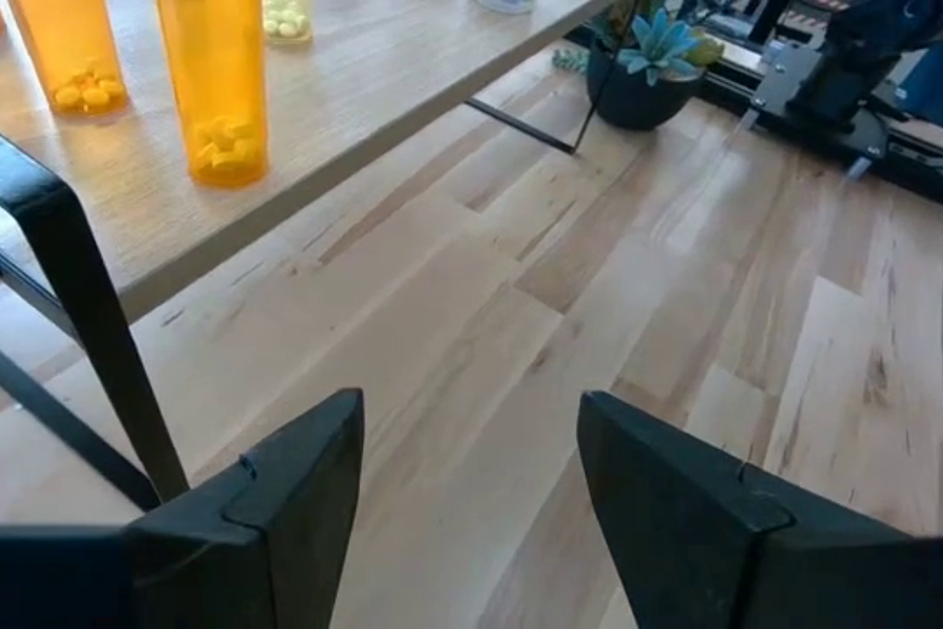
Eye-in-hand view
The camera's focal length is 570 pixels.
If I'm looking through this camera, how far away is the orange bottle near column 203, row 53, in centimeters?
13.8 cm

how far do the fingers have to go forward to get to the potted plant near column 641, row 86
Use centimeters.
40.4 cm

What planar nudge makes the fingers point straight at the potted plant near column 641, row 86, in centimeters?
right: 16.2 cm; up: 7.8 cm

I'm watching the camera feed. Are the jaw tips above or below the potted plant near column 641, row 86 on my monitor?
below

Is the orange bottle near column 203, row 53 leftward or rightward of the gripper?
left

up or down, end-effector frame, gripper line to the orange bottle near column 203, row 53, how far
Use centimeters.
up: 7.0 cm

